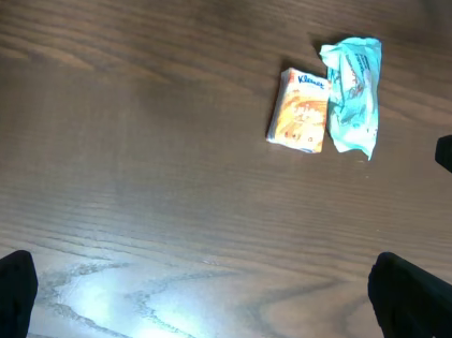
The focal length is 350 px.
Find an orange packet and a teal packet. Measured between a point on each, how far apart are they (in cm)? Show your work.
Orange packet: at (299, 120), depth ≈ 33.3 cm
Teal packet: at (351, 57), depth ≈ 33.8 cm
Difference across the image ≈ 8.2 cm
Depth difference = 33.8 - 33.3 = 0.5 cm
Total distance = sqrt(difference across the image^2 + depth difference^2) = sqrt(8.2^2 + 0.5^2) = 8.2 cm
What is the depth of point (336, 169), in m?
0.371
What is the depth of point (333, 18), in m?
0.380
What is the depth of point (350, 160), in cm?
37.4
